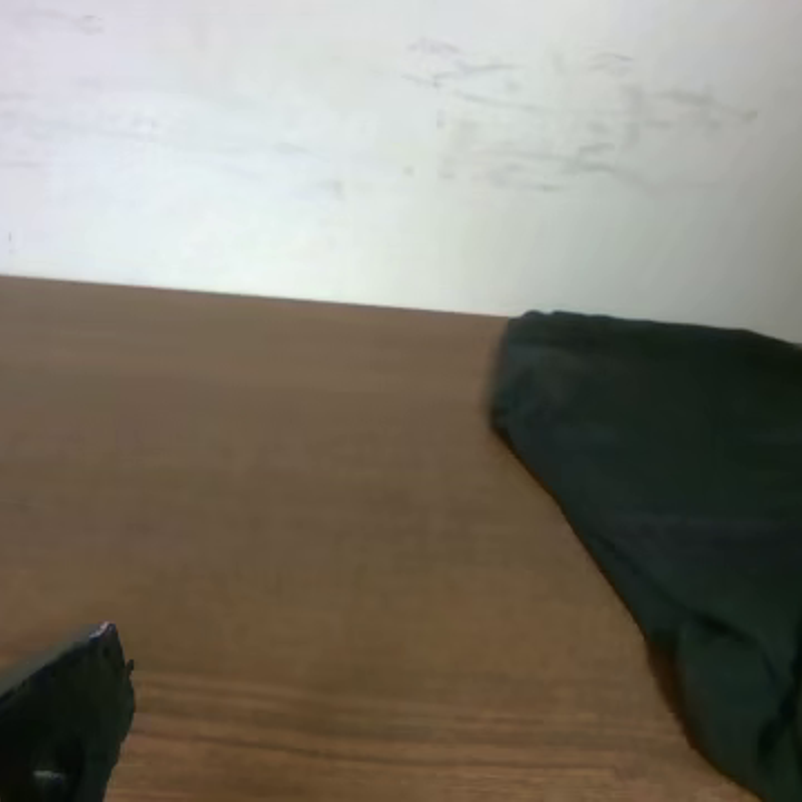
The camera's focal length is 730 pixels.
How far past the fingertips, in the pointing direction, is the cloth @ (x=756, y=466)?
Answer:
12.3 inches
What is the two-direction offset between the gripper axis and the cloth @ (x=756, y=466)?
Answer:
6.9 inches to the right; 5.9 inches down
